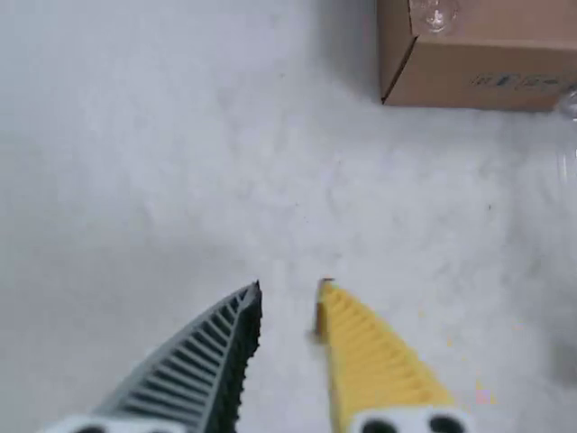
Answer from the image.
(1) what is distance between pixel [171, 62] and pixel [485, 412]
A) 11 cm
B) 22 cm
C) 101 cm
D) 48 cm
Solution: B) 22 cm
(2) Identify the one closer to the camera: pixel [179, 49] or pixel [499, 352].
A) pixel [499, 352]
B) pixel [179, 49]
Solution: A) pixel [499, 352]
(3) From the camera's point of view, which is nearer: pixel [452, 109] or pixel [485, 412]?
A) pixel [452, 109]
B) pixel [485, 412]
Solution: B) pixel [485, 412]
